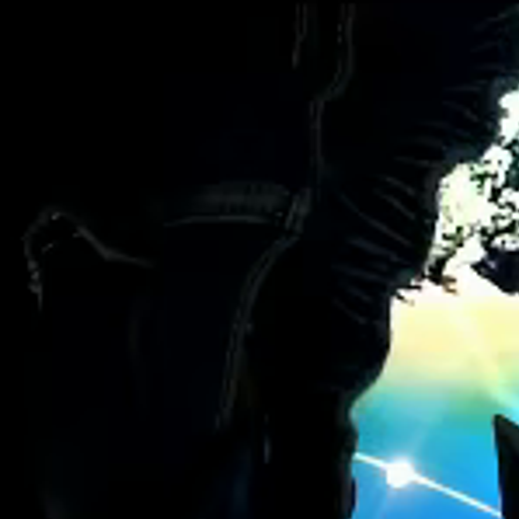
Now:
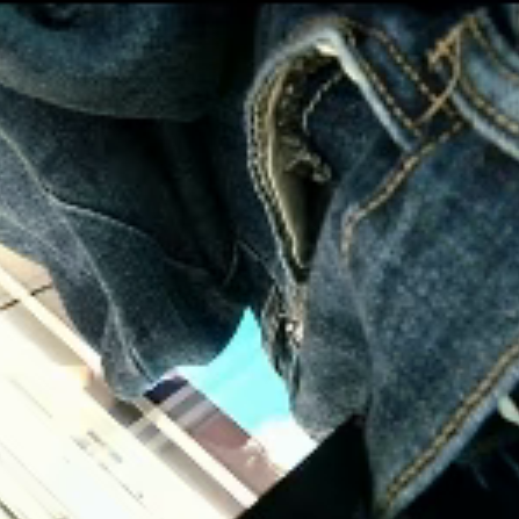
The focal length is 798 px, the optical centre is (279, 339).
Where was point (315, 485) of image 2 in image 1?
on the gripper
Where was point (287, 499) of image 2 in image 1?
on the gripper
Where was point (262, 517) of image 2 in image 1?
on the gripper
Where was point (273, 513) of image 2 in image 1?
on the gripper
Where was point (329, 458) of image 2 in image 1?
on the gripper
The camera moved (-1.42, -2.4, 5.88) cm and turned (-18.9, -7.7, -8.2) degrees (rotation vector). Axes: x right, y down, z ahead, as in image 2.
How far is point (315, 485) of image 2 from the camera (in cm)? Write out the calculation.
Same point in image 1: it moves with the camera, so can't triangulate
Depth by eye: about 12.7 cm
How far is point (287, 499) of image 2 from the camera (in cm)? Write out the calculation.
Same point in image 1: it moves with the camera, so can't triangulate
Depth by eye: about 12.2 cm
